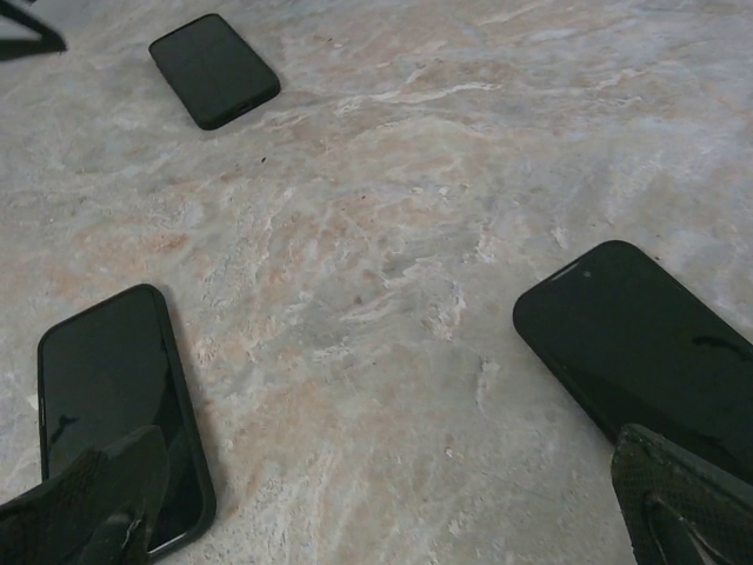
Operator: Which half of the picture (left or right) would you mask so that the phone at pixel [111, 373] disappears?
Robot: left
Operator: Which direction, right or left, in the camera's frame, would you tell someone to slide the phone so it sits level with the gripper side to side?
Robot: right
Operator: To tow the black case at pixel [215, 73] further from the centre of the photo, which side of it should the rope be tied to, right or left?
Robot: left
